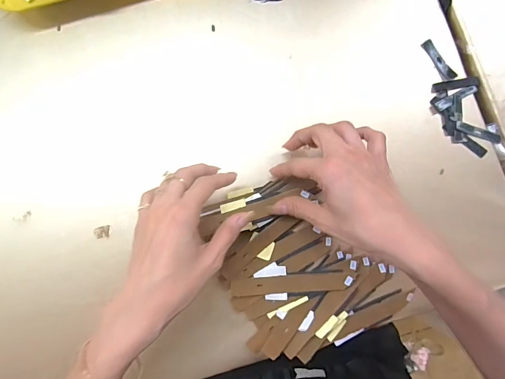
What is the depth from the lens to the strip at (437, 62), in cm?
37.4
